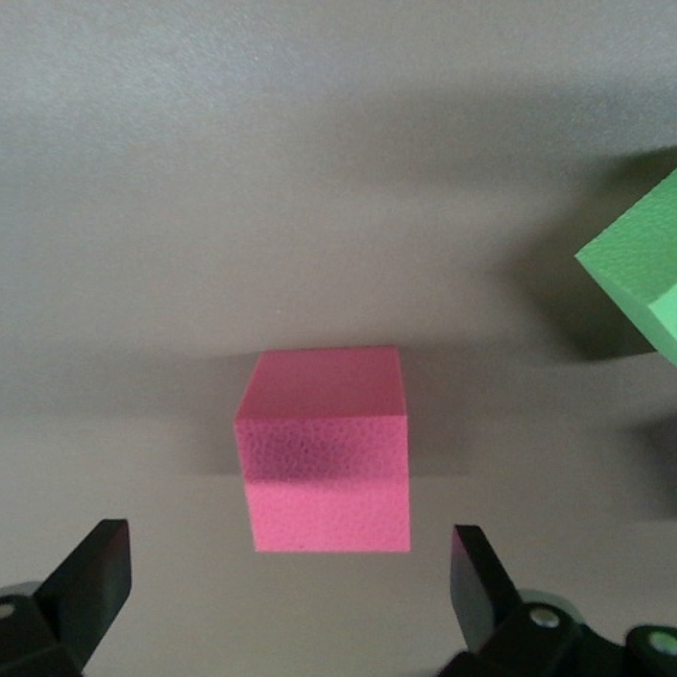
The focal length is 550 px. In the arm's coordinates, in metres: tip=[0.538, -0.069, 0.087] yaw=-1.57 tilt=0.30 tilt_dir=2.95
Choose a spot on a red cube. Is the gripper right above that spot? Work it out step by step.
Red cube: at (325, 447)
Where the gripper would land: (302, 479)
Gap right in the image ≈ 0.009 m
Gap up in the image ≈ 0.014 m
Image right, in the arm's axes = (cos(yaw), sin(yaw)) = (cos(-1.57), sin(-1.57)) = (0.001, -1.000)
Image up, in the arm's axes = (-sin(yaw), cos(yaw)) = (1.000, 0.001)
Move = gap right × image right + gap up × image up = 0.009 × (0.001, -1.000) + 0.014 × (1.000, 0.001) = (0.014, -0.009) m
New position = tip + move = (0.538, -0.069) + (0.014, -0.009) = (0.552, -0.078) m
Distance to move = √(0.014² + (-0.009)²) = 0.017 m
Lined up (within 0.02 m)? 0.017 < 0.02, so yes
